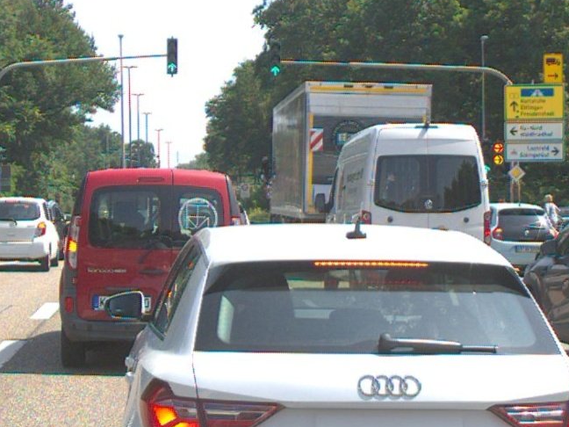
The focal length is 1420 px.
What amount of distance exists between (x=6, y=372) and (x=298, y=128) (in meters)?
18.1

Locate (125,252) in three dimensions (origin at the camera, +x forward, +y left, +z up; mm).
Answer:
(12599, 1423, -329)

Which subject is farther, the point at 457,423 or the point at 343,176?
the point at 343,176

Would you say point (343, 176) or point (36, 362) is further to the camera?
point (343, 176)

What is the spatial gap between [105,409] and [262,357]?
6.09 metres

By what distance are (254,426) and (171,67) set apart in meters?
43.0

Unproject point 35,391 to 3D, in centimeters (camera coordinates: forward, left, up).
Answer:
(1130, 200, -136)

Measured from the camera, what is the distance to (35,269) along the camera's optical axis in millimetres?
30692

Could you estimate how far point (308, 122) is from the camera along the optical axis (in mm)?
28844

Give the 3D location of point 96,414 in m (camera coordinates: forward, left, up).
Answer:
(10.11, 1.35, -1.37)

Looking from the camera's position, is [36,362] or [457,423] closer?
[457,423]

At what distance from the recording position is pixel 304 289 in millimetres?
4841

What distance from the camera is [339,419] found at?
4501mm

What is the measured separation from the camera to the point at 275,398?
4.47 metres

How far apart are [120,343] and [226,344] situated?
8.77m

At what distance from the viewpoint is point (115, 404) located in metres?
10.7

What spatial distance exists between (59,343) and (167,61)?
107ft

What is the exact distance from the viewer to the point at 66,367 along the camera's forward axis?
42.5 ft

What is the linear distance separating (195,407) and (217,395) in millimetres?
138

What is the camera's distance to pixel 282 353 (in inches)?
180

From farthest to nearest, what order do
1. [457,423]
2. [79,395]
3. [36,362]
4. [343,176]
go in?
[343,176] → [36,362] → [79,395] → [457,423]

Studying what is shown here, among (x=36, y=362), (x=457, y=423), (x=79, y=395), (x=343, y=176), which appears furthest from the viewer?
(x=343, y=176)

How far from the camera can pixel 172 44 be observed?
4710cm
